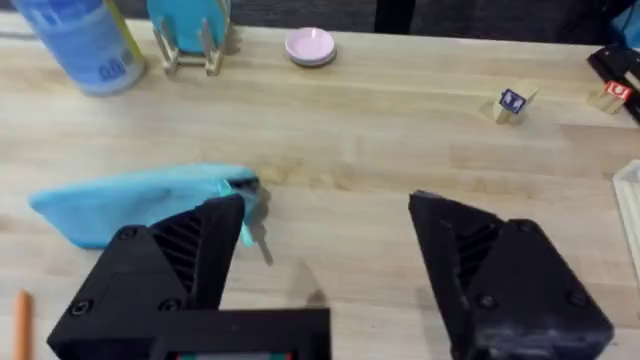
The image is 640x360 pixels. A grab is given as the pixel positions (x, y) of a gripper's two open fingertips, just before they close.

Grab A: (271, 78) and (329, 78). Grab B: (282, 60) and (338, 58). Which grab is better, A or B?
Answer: B

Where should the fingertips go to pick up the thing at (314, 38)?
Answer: [[282, 52], [337, 50]]

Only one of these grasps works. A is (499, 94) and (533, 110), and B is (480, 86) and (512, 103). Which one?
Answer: A

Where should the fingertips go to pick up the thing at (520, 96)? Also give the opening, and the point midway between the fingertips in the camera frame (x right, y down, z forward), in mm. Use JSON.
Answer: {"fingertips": [[483, 94], [541, 117]], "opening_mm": 80, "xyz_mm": [254, -94, 495]}

